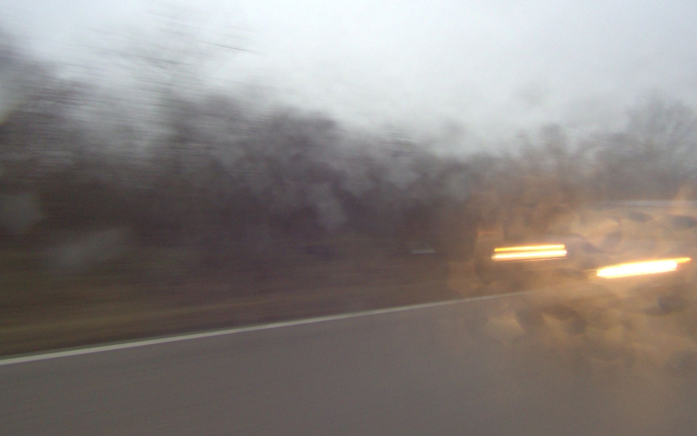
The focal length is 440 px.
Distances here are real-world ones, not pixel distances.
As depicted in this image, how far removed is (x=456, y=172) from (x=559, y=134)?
34.4ft

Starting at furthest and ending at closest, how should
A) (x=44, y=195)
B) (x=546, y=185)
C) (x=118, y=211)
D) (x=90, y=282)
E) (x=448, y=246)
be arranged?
(x=546, y=185)
(x=448, y=246)
(x=118, y=211)
(x=44, y=195)
(x=90, y=282)

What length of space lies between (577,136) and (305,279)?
1828 centimetres

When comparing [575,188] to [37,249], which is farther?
[575,188]

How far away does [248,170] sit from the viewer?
1025 centimetres

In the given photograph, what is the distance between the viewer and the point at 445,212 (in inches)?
524

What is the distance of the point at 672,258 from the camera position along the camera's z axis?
6024 millimetres

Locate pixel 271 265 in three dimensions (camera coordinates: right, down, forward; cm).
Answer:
(-162, 95, 909)

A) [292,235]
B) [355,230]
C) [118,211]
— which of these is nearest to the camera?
[118,211]

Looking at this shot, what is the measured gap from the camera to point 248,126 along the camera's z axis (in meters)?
10.4

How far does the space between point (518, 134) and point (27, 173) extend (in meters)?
21.3

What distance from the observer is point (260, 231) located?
990 cm

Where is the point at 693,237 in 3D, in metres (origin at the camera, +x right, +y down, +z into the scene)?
(4.65, 0.25, 6.18)

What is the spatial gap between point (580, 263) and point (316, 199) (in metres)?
6.09

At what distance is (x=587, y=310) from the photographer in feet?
21.3

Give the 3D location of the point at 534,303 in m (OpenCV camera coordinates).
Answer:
(2.89, 1.28, 7.01)

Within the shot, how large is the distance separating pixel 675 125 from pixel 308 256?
27136 mm

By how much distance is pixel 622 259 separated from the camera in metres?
6.29

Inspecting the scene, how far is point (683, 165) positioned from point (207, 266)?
1028 inches

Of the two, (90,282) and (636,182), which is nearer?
(90,282)

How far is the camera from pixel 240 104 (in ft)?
34.7

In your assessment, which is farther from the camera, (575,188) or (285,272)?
(575,188)

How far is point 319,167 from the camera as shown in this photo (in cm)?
1053
